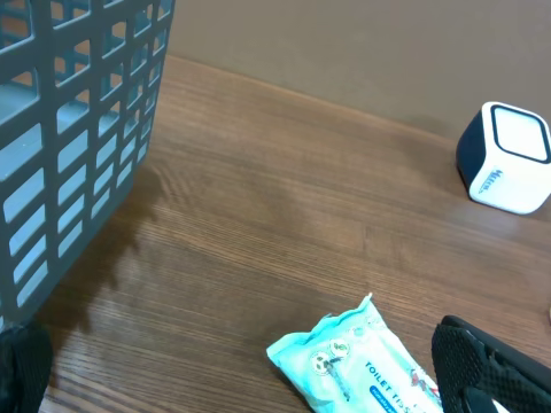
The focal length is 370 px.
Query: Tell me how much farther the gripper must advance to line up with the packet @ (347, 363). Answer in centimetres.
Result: about 9.0 cm
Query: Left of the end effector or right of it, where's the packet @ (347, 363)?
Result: right
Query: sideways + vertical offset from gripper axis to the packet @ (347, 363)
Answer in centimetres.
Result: 6.3 cm right, 11.2 cm down
